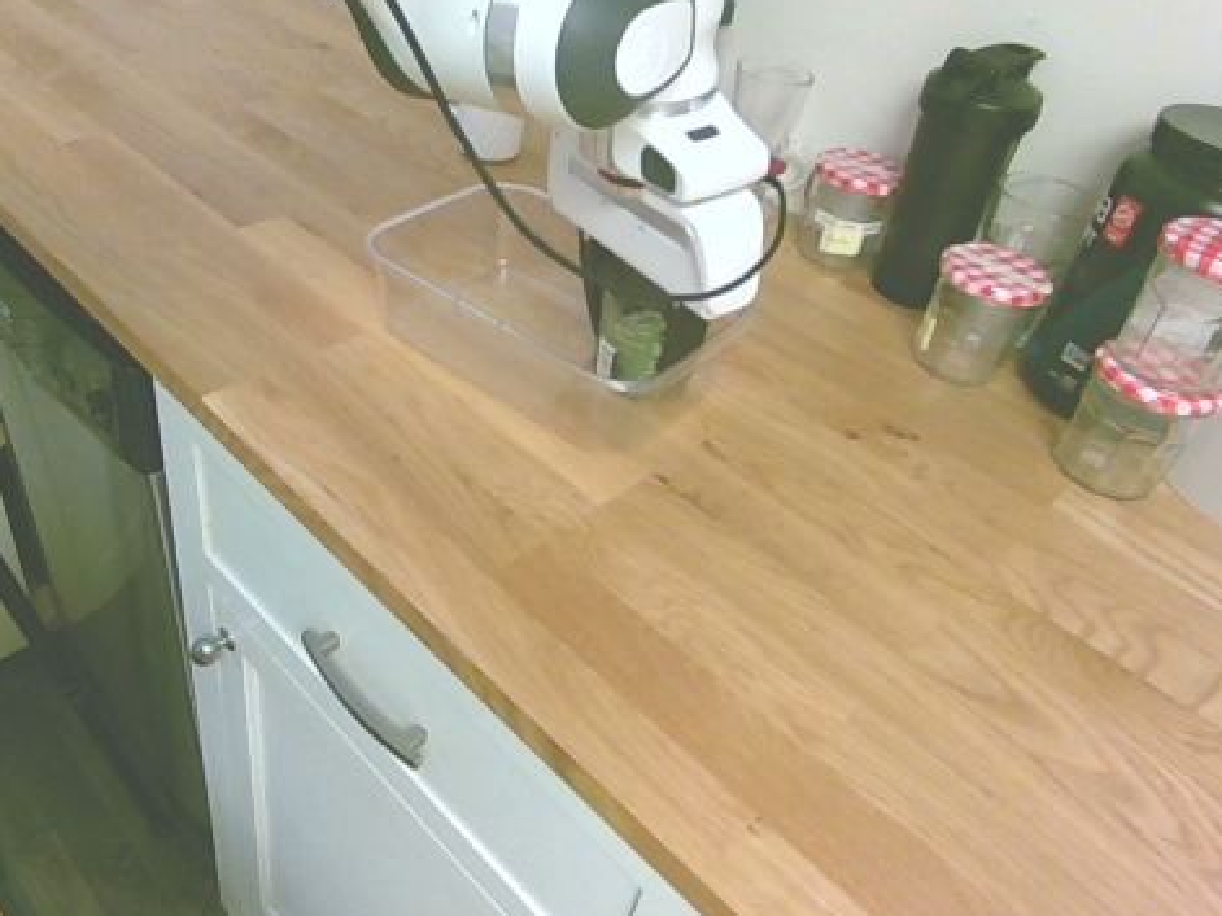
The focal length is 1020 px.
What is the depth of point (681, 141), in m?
0.599
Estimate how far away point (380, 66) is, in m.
0.588
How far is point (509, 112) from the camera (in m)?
0.561
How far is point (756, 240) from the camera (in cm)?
61.2
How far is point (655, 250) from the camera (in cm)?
65.7
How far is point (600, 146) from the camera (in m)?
0.630
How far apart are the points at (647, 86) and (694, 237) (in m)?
0.104
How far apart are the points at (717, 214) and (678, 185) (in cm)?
3.1
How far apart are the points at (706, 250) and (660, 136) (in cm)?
7.3
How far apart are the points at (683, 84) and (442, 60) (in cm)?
14.6
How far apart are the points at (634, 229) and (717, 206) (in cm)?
8.2
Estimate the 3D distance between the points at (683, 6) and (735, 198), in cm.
12.3
